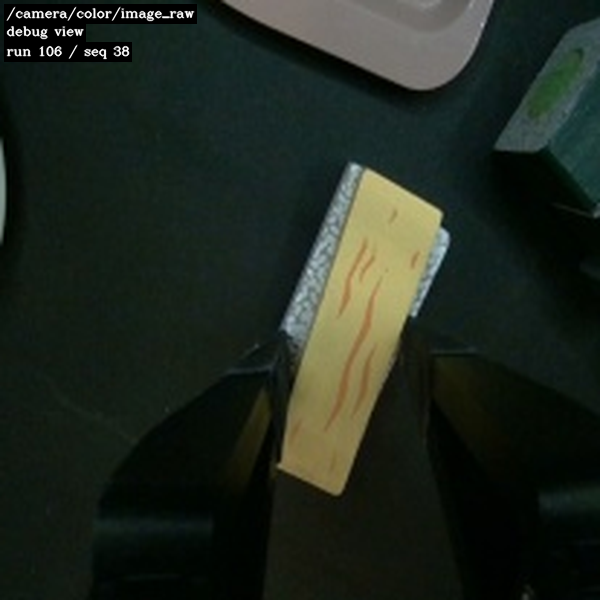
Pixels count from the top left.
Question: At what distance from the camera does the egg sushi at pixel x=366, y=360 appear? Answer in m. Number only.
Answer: 0.135

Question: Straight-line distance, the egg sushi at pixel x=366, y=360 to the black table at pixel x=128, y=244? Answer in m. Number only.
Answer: 0.086

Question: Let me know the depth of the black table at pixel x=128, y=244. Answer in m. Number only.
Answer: 0.158

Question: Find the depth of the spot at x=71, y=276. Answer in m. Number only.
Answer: 0.162

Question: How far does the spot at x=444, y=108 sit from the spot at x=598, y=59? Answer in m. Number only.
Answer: 0.046

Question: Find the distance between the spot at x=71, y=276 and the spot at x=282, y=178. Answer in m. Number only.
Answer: 0.078

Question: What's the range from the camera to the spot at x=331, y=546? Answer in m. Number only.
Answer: 0.177

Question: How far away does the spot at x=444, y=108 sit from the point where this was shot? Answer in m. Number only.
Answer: 0.147

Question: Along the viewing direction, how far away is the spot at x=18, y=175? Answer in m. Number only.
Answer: 0.157

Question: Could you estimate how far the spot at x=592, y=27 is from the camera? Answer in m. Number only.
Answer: 0.123

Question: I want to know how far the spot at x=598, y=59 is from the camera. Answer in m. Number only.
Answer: 0.111

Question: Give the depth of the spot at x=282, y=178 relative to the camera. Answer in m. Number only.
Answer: 0.152

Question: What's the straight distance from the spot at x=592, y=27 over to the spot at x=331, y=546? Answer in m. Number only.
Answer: 0.158

